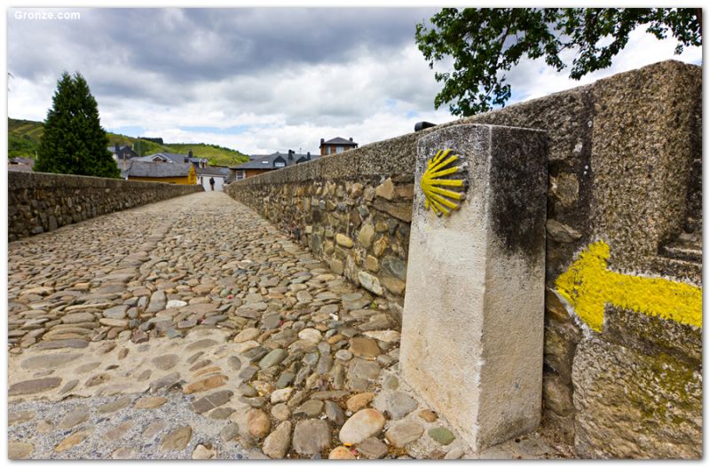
Question: Tell me the actual length of the rough stone block.
Answer: 1.02 m

Question: the depth at the rough stone block?
Answer: 1.27 m

